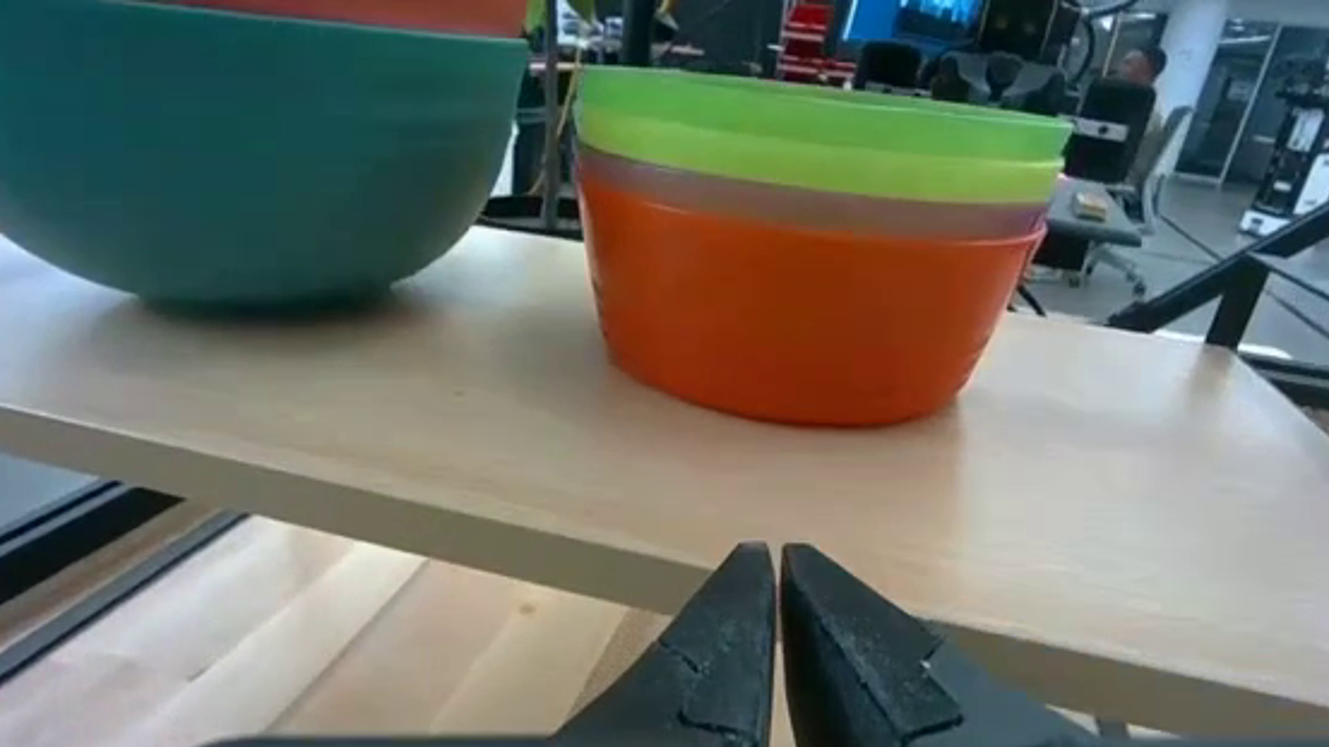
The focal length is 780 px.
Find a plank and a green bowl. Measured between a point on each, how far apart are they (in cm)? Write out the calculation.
Plank: pixel (1097, 517), depth ~ 15.4 cm
Green bowl: pixel (751, 106), depth ~ 14.4 cm
Difference across the image ~ 10.4 cm
Depth difference = 15.4 - 14.4 = 1.0 cm
Straight-line distance = sqrt(difference across the image**2 + depth difference**2) = sqrt(10.4**2 + 1.0**2) = 10.4 cm
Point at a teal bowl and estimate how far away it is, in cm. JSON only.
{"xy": [231, 159], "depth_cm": 16.0}
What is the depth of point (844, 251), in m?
0.151
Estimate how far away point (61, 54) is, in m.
0.143
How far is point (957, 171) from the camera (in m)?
0.147
